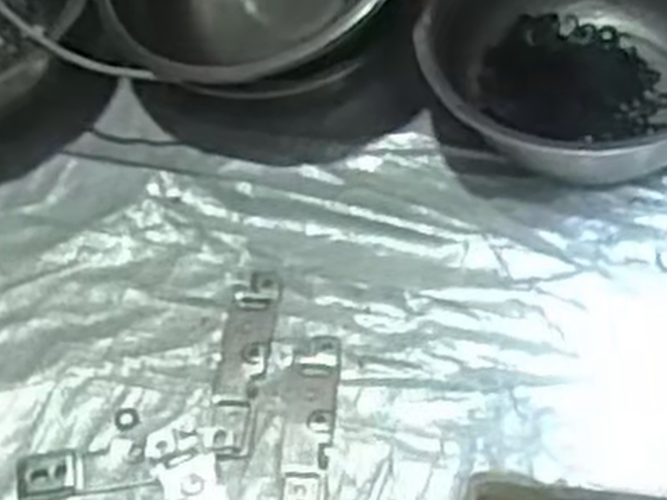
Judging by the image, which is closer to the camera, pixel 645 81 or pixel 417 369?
pixel 417 369

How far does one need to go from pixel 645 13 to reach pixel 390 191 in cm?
16.4

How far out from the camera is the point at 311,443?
0.479 metres

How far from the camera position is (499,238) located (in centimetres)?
52.0

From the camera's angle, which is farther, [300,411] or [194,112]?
[194,112]

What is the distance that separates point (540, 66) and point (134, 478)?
0.287 m

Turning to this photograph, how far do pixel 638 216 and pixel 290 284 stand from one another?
169 mm

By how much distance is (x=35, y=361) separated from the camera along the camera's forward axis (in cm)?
51.8

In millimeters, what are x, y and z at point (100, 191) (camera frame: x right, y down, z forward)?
(-109, -28, 565)

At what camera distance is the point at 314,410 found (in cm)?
48.8

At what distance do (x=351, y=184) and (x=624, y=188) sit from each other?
0.133m

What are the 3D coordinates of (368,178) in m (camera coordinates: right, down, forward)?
(0.018, -0.035, 0.552)

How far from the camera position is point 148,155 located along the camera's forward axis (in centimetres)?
57.2

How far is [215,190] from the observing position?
1.820 ft

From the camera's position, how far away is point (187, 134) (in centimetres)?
57.6

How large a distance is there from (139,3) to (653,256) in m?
0.279

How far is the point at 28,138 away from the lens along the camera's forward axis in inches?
23.30

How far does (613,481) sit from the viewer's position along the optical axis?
447 millimetres

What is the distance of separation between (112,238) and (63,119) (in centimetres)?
8.2

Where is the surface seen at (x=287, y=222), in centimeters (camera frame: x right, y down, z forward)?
(-2.1, -1.3, 54.2)

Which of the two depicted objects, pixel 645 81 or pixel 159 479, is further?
pixel 645 81
